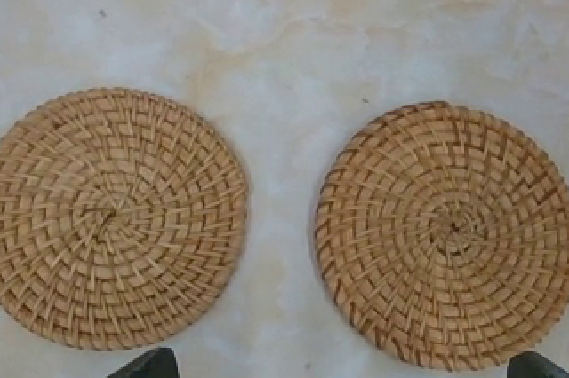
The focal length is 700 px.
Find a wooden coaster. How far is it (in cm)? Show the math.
Pixel: (445, 236)
Edge pixels: (326, 177), (568, 298)
Size in pixels = sqrt((568 - 326)^2 + (298 - 177)^2) = 271 px
True size: about 10.6 cm
Depth = focal length * true size / size in pixels = 700 * 10.6 / 271 = 27.4 cm
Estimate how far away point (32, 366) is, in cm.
24.5
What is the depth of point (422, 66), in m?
0.289
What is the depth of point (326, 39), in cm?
28.5
